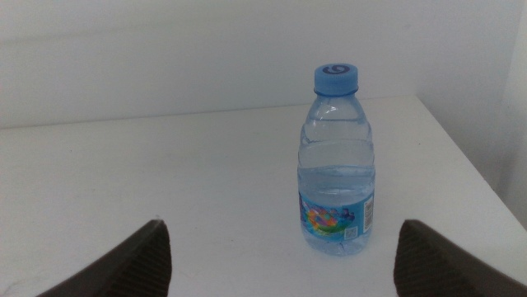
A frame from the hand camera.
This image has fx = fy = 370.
deeper of the plain white tabletop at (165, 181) and the blue cap: The plain white tabletop.
width across the blue cap: 0.029 meters.
